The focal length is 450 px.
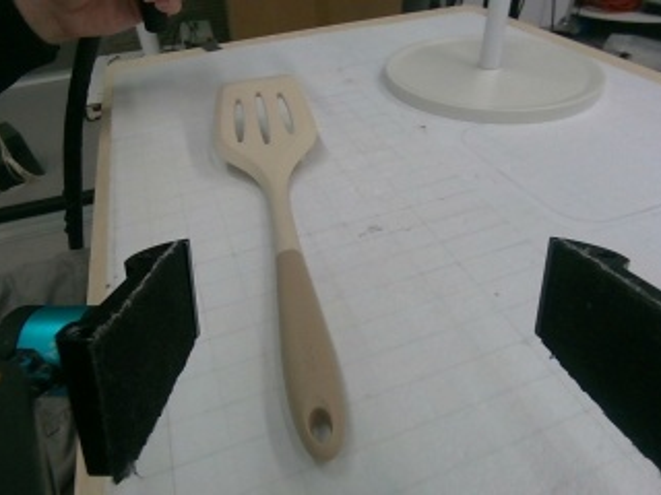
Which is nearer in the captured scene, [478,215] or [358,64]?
[478,215]

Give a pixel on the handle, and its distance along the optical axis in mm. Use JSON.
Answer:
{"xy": [304, 349], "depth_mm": 197}

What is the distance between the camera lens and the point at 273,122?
1.177 ft

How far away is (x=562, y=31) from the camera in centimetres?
257.0

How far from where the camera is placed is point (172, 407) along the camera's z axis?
0.646 ft

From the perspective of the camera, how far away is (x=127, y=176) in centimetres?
34.8

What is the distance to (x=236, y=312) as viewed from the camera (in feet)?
0.778

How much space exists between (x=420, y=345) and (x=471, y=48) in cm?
40.4

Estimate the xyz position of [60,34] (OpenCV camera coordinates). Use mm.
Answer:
(-249, -198, 405)

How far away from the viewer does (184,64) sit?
0.544 meters

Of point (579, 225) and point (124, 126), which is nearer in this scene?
point (579, 225)

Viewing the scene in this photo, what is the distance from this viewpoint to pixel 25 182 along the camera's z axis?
1.490m

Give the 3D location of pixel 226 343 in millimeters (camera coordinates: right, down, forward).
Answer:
(-52, 48, 222)

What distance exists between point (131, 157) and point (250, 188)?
122 mm

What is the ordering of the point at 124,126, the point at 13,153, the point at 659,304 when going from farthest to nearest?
the point at 13,153 → the point at 124,126 → the point at 659,304

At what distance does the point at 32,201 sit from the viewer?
1.417 meters

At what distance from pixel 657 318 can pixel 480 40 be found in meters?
0.530

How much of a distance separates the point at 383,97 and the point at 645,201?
238 mm
